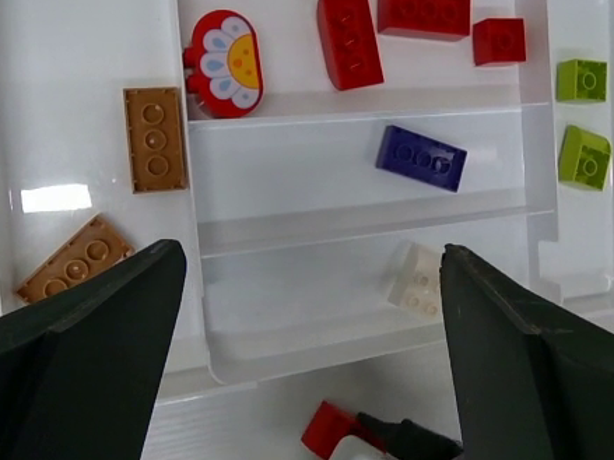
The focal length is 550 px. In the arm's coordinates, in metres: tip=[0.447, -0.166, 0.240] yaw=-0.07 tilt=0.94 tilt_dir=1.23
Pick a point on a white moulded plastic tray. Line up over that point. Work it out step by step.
White moulded plastic tray: pixel (77, 9)
Where the gripper would land: (202, 221)
Offset right in the picture: about -0.076 m
Offset up in the picture: about 0.128 m
Picture right, in the arm's axes = (cos(yaw), sin(yaw)) = (cos(-0.07), sin(-0.07)) = (0.998, -0.070)
Picture up, in the arm's axes = (-sin(yaw), cos(yaw)) = (0.070, 0.998)
Move = offset right * picture right + offset up * picture up = -0.076 * (0.998, -0.070) + 0.128 * (0.070, 0.998) = (-0.067, 0.133) m
Target = tip + move = (0.447, -0.166) + (-0.067, 0.133) = (0.380, -0.033) m
Distance to move = sqrt((-0.067)^2 + 0.133^2) = 0.149 m
Lined up before the move (within 0.02 m)? 0.149 >= 0.02, so no
